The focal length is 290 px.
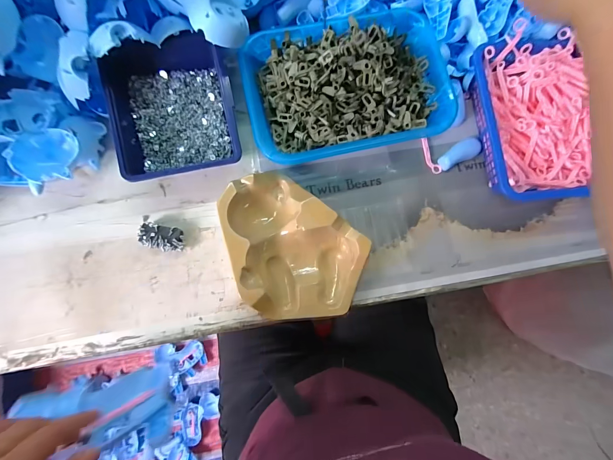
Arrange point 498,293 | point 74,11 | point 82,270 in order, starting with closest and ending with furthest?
point 74,11 → point 82,270 → point 498,293

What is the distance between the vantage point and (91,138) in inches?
15.20

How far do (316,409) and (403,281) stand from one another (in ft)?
0.648

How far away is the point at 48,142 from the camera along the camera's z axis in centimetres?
35.9

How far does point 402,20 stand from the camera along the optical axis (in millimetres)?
399

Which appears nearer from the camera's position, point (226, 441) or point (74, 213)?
point (74, 213)

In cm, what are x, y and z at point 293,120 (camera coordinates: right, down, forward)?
(-1.7, -13.9, 36.9)

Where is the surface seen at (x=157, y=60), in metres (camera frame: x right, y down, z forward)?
(-0.191, -0.218, 0.372)

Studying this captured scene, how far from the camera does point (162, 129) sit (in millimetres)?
381

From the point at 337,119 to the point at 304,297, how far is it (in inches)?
8.77

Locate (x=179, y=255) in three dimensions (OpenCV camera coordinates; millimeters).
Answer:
(-167, 33, 379)

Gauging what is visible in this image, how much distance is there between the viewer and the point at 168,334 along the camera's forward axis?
14.29 inches

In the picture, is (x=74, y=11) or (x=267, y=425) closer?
(x=74, y=11)

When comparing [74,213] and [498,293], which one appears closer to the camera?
[74,213]

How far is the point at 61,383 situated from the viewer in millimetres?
980

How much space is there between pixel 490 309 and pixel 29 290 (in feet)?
4.101

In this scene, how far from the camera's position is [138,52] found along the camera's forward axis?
37.1cm

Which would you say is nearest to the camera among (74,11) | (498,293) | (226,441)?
(74,11)

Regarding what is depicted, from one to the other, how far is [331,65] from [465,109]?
0.217 m

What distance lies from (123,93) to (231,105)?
0.491ft

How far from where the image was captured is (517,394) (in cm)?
103.5

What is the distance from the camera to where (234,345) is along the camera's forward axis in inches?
18.73

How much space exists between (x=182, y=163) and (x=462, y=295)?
1.054m
